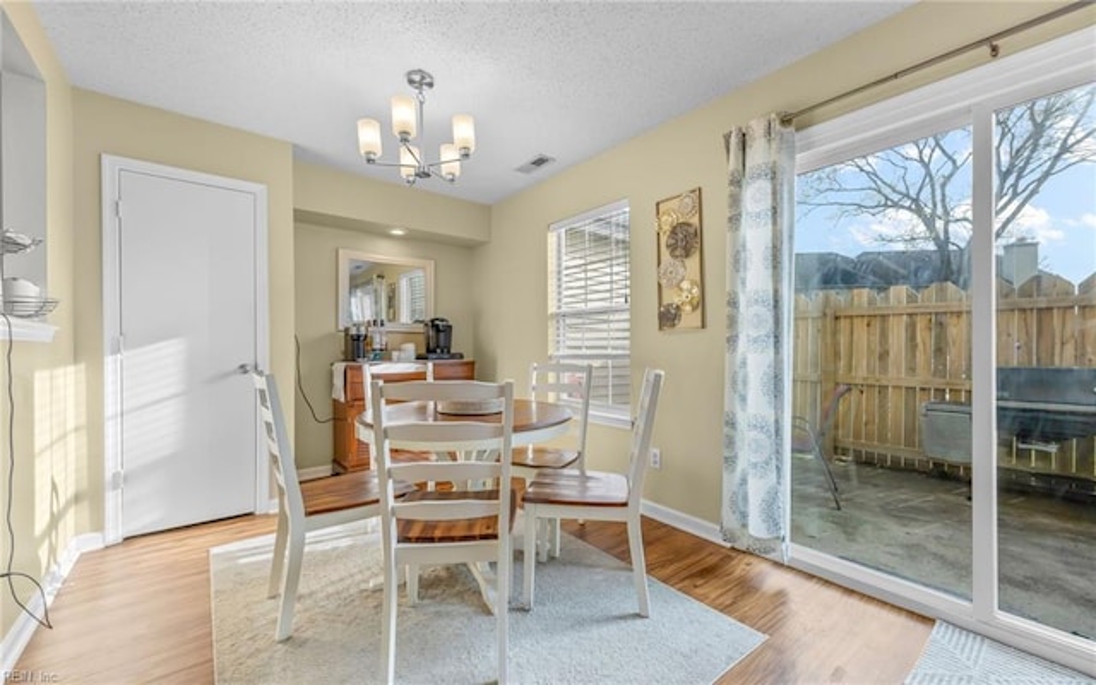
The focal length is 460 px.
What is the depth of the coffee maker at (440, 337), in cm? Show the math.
Edge pixels: (439, 317), (438, 358)
True size ~ 39.7 cm
Size in the image = sqrt((439 - 438)**2 + (358 - 317)**2) = 41 px
Depth = focal length * true size / size in the image = 460 * 39.7 / 41 = 445.4 cm
